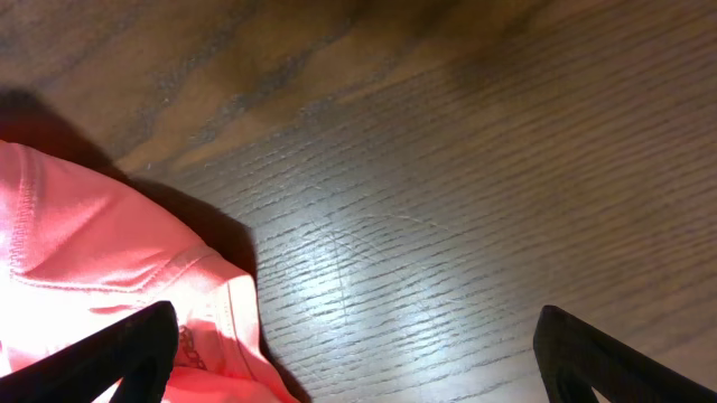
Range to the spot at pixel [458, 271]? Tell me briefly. Seen from the camera, the spot at pixel [458, 271] lies at a depth of 16.5 centimeters.
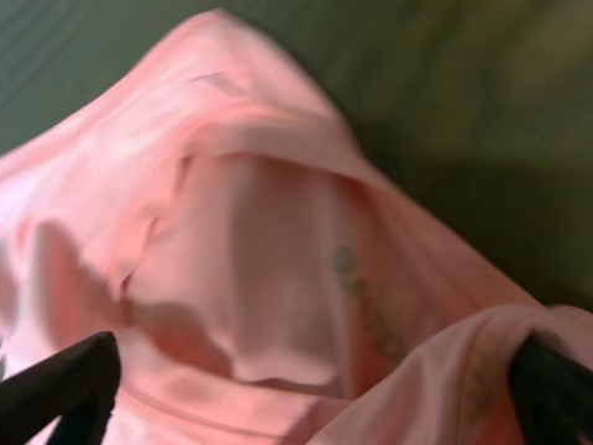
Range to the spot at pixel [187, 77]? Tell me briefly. Seen from the camera, the spot at pixel [187, 77] lies at a depth of 17.1 centimeters.
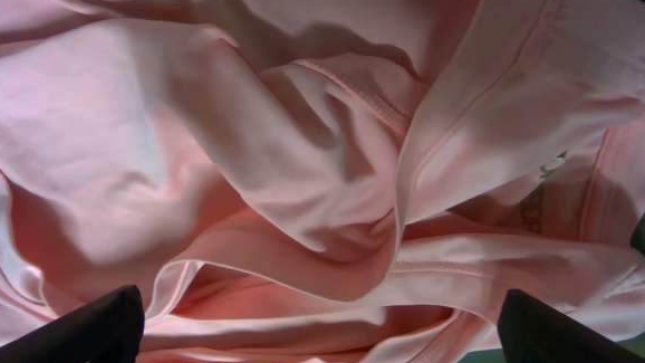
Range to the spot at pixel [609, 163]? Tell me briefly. Seen from the camera, the spot at pixel [609, 163] lies at a depth of 13.7 centimeters.
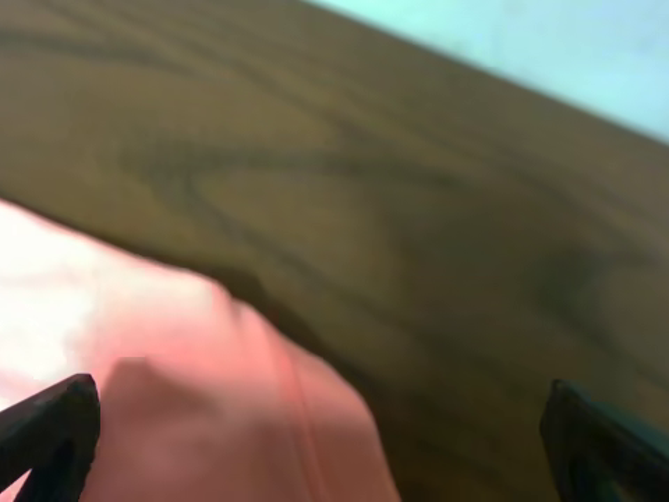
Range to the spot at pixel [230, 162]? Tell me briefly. Seen from the camera, the spot at pixel [230, 162] lies at a depth of 15.2 centimeters.
